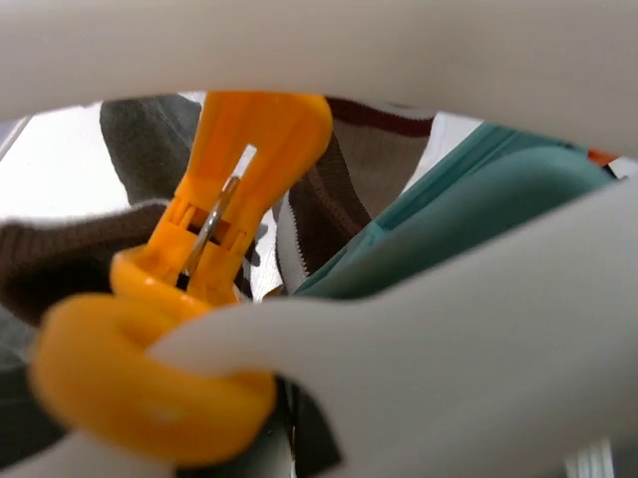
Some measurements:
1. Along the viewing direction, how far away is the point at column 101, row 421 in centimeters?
3.1 cm
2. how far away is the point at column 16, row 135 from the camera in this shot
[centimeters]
52.6 cm
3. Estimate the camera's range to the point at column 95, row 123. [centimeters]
55.1 cm
